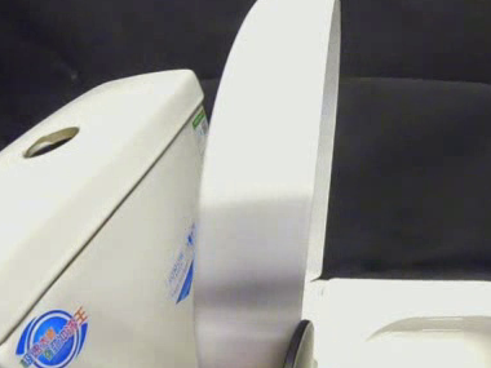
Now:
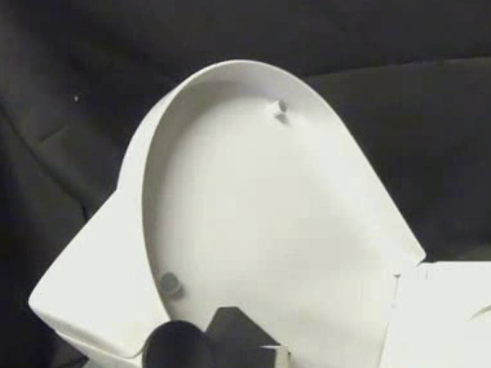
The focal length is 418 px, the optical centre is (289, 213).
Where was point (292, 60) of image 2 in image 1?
[197, 60]
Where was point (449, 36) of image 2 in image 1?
[360, 52]
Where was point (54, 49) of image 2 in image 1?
out of view
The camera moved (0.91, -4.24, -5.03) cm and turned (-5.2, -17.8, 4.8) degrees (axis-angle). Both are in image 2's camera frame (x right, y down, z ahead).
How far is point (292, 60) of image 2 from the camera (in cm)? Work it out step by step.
Match in image 1: (197, 60)
Lens distortion: too large to triangulate
Depth ≈ 69.9 cm
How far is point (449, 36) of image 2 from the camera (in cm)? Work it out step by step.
Match in image 1: (360, 52)
Lens distortion: too large to triangulate
Depth ≈ 59.7 cm
